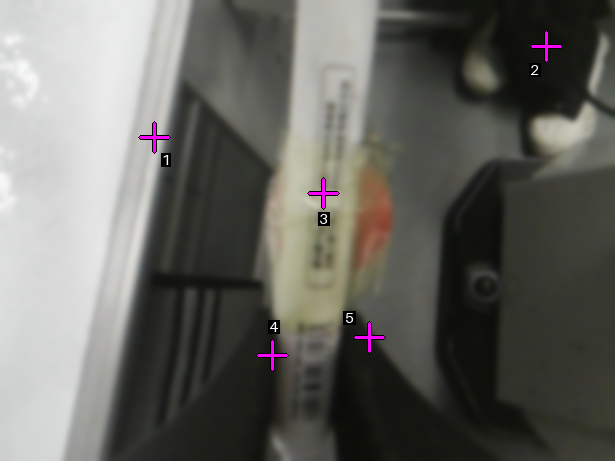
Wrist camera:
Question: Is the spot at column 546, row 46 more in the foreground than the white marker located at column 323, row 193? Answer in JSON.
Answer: {"value": false}

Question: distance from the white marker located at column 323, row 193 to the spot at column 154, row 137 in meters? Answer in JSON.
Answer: {"value_m": 0.208}

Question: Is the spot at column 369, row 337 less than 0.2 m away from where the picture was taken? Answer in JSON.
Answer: {"value": true}

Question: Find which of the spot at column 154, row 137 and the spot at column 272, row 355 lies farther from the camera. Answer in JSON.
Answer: {"value": "spot at column 154, row 137"}

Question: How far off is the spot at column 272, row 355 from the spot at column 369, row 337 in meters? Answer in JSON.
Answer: {"value_m": 0.021}

